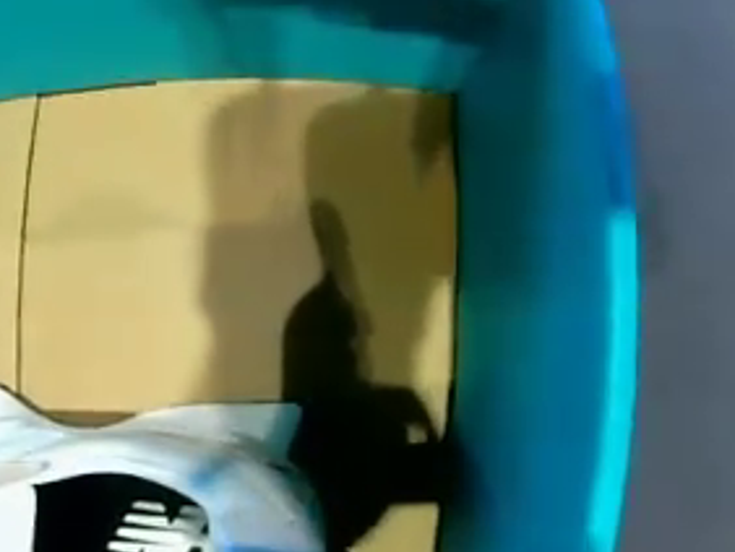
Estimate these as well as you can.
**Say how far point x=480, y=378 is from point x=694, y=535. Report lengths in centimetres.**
19.0 cm

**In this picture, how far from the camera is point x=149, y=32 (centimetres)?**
20.8 cm

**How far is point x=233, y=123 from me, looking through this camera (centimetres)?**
25.3 cm

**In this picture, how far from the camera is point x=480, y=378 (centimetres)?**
21.1 cm

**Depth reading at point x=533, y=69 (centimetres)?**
16.0 cm

